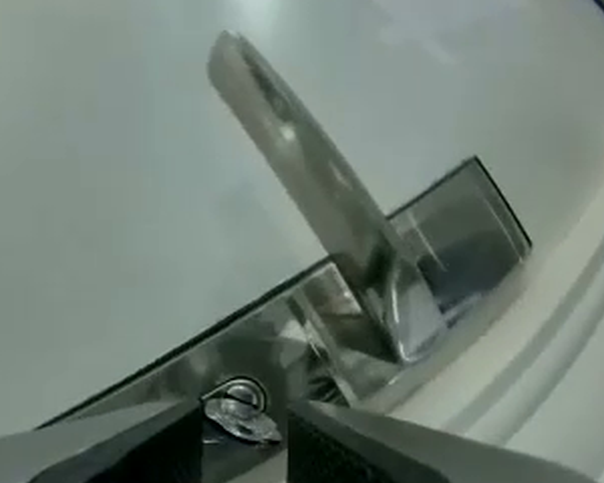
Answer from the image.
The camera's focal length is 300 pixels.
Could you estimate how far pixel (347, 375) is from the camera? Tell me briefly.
Somewhere near 5.3 inches.
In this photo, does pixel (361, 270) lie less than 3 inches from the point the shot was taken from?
No
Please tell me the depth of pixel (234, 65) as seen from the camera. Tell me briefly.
Roughly 3.8 inches from the viewpoint.
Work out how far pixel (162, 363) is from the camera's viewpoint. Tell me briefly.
5.1 inches.
